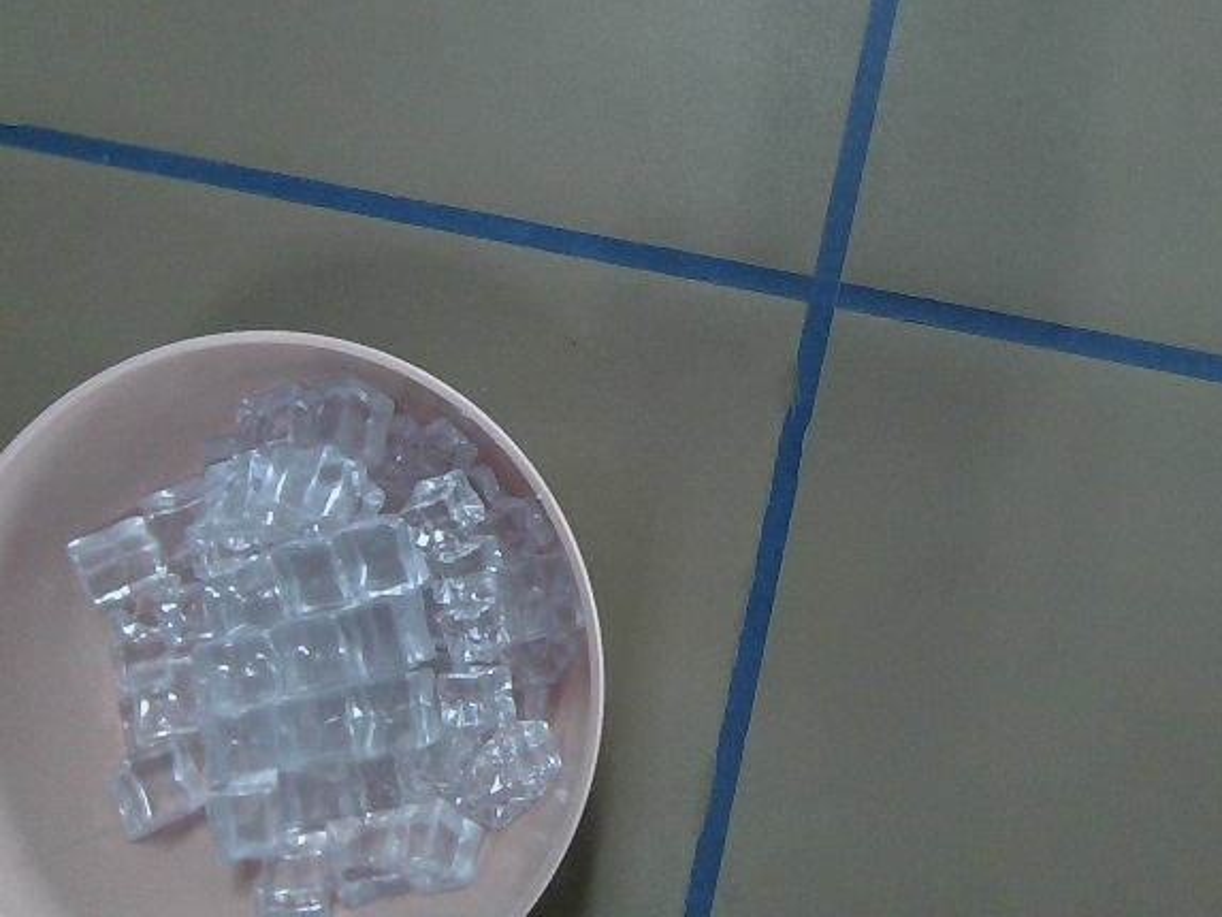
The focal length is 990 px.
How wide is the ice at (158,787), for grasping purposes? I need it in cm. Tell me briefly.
About 2.9 cm across.

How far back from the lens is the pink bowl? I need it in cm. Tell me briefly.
Roughly 31.2 cm.

